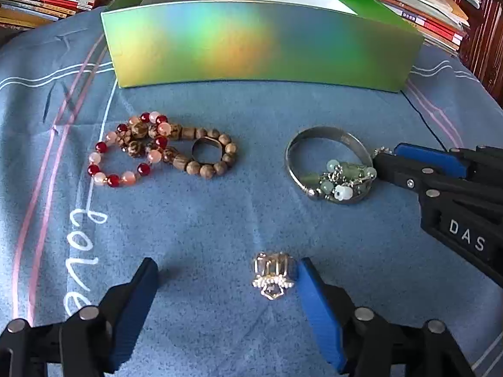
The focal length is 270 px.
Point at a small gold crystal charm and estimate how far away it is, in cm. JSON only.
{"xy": [273, 275], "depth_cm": 11.3}
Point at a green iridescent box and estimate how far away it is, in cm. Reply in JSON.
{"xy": [259, 45], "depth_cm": 17.8}
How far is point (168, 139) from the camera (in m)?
0.17
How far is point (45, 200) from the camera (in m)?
0.14
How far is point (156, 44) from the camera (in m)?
0.17
